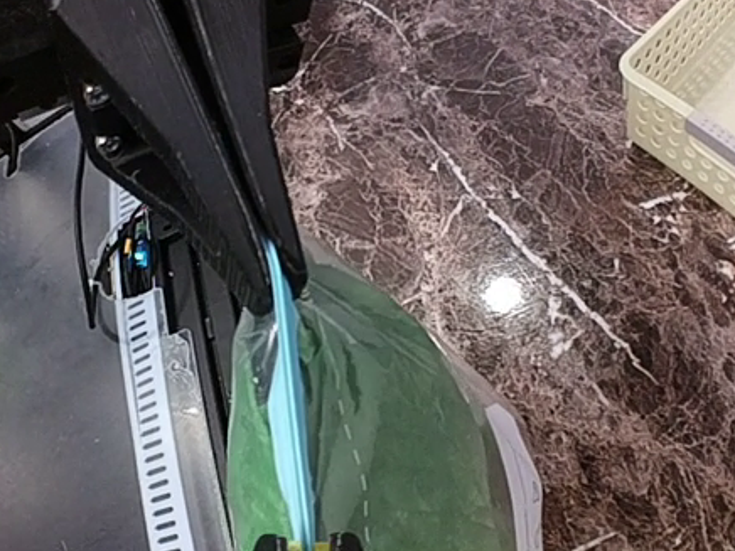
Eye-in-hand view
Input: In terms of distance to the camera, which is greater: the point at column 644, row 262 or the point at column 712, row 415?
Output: Depth comparison of the point at column 644, row 262 and the point at column 712, row 415: the farther is the point at column 644, row 262.
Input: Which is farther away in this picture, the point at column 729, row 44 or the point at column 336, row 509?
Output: Of the point at column 729, row 44 and the point at column 336, row 509, the one sitting further away is the point at column 729, row 44.
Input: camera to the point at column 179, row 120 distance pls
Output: The range from the camera to the point at column 179, row 120 is 10.5 cm.
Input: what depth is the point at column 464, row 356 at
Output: In camera coordinates, the point at column 464, row 356 has a depth of 38.1 cm.
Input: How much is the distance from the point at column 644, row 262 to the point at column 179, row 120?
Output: The actual distance between the point at column 644, row 262 and the point at column 179, row 120 is close to 35.5 cm.
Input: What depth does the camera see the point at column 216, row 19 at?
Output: The distance between the camera and the point at column 216, row 19 comes out to 10.8 cm.
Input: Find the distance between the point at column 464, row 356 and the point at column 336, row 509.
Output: The straight-line distance between the point at column 464, row 356 and the point at column 336, row 509 is 27.3 cm.
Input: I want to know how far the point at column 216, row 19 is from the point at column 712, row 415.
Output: Measured in 3D, the distance from the point at column 216, row 19 to the point at column 712, row 415 is 35.4 cm.
